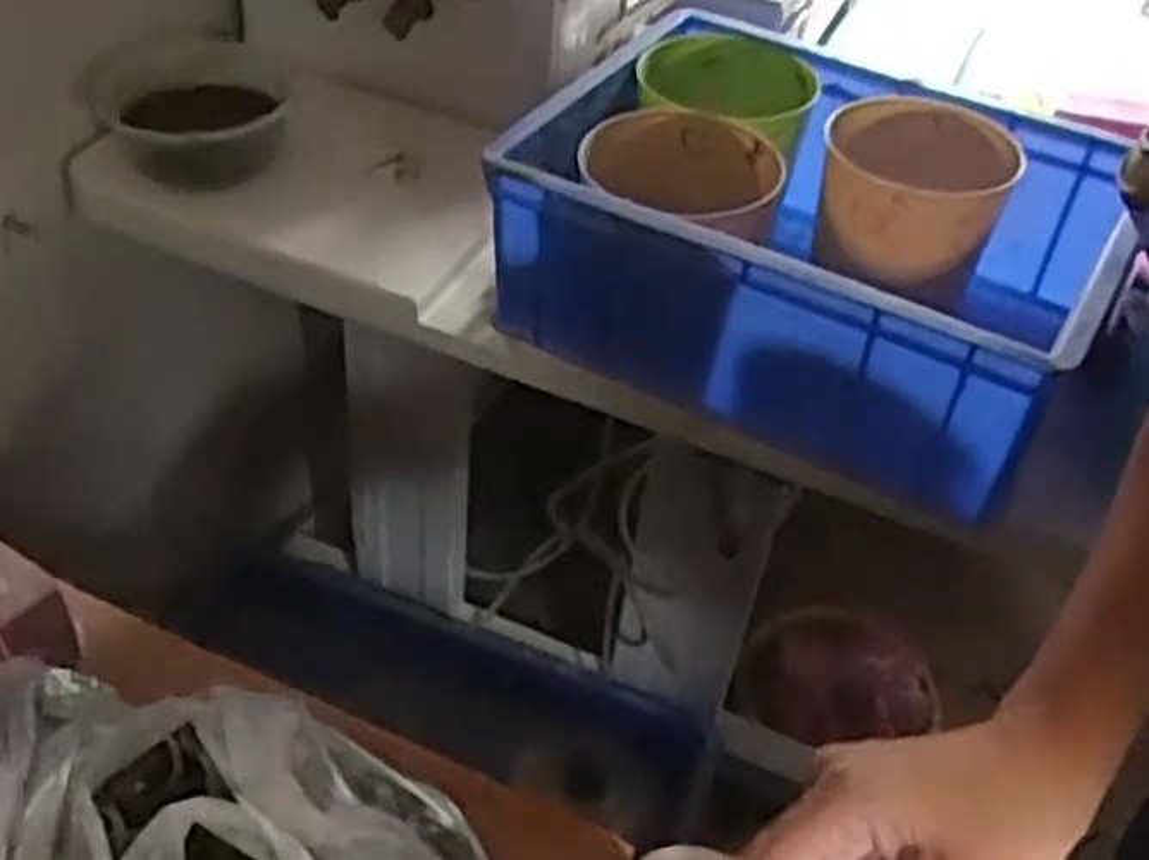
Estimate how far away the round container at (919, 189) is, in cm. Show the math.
Opposite edges: (826, 124), (1014, 190)
True span ≈ 12.0 cm
Apparent span = √((1014 − 826)² + (190 − 124)²) = 199 px
Focal length ≈ 1190 px
Depth = focal length × true span / apparent span = 1190 × 12.0 / 199 = 71.8 cm
